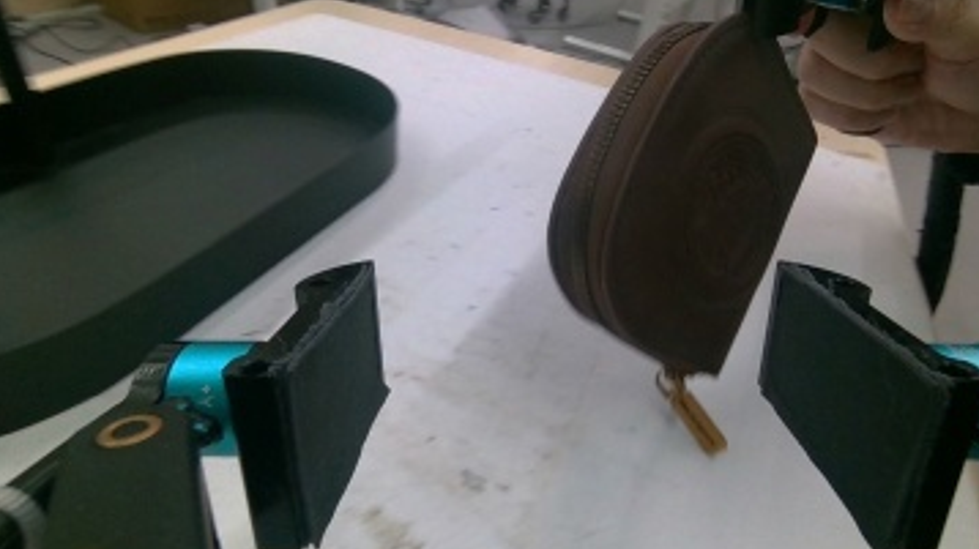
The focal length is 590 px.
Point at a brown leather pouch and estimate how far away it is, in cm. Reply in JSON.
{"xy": [690, 162], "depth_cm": 16.6}
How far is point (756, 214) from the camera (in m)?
0.182
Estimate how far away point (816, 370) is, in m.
0.093
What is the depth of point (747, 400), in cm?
23.2
